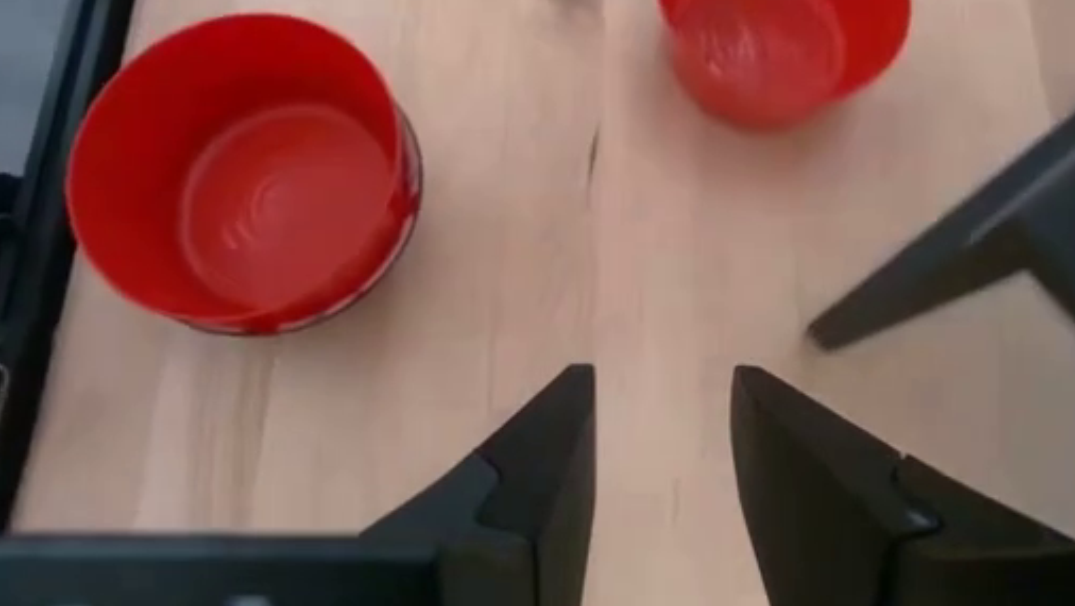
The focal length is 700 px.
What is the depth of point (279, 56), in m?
0.279
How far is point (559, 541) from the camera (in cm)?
7.3
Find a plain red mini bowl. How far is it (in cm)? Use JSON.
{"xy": [245, 171], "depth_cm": 29.5}
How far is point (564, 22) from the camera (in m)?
0.365
